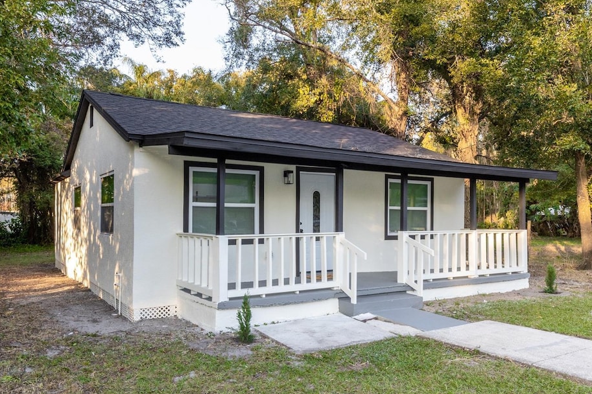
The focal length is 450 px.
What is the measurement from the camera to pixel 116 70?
16063mm

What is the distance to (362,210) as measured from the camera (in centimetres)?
885

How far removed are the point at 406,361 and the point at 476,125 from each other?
10.3m

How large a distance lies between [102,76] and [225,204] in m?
9.74

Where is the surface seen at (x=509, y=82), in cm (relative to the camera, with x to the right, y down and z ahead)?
(504, -270, 1052)

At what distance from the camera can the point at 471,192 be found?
8928 mm

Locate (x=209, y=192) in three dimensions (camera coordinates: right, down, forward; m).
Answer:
(-1.34, -0.07, 7.01)

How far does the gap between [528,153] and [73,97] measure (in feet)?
35.0

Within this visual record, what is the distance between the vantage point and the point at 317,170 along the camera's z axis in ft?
26.8

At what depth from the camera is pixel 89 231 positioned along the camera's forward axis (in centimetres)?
895

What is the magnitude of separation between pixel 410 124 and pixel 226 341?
486 inches

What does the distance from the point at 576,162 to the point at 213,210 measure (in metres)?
9.54

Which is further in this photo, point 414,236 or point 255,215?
point 414,236

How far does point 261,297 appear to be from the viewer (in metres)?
6.04

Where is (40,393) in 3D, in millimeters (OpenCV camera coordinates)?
(-2115, 1629, 3776)

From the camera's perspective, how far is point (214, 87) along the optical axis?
64.3ft

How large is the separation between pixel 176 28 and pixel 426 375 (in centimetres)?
1374

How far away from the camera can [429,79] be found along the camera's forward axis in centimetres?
1376

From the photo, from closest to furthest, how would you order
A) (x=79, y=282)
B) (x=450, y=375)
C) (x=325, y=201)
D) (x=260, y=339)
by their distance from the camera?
(x=450, y=375)
(x=260, y=339)
(x=325, y=201)
(x=79, y=282)

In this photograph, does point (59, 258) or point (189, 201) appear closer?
point (189, 201)

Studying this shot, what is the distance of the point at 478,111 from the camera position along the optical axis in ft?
42.9

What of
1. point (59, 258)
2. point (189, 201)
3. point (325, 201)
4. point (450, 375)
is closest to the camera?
point (450, 375)
